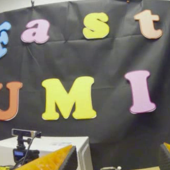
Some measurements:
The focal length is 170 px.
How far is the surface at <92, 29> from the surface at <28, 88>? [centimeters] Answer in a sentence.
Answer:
The real-world distance between the surface at <92, 29> and the surface at <28, 88> is approximately 63.8cm.
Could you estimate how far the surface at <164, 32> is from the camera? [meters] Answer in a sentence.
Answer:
Seen from the camera, the surface at <164, 32> lies at a depth of 1.033m.
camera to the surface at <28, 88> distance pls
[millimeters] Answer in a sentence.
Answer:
The surface at <28, 88> appears at a camera distance of 1074mm.
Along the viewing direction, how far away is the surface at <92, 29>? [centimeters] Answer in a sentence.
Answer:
The distance between the lens and the surface at <92, 29> is 111.1cm.
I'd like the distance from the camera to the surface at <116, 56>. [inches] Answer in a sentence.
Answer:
The estimated depth of the surface at <116, 56> from the camera is 41.7in.
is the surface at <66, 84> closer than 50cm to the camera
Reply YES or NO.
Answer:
NO
